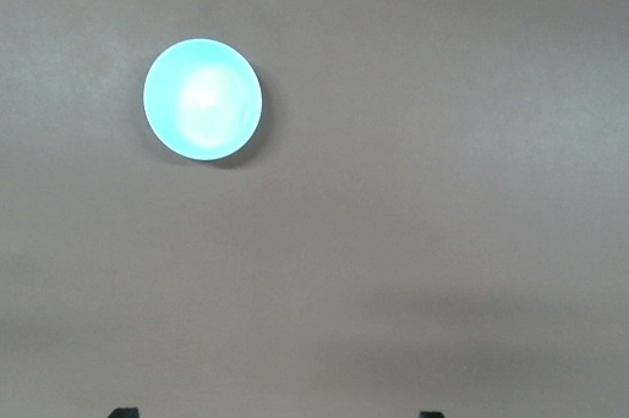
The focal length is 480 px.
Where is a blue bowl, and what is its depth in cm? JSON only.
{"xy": [203, 99], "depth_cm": 51.8}
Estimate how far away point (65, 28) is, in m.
0.51
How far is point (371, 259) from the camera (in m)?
0.57
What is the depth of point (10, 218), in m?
0.53
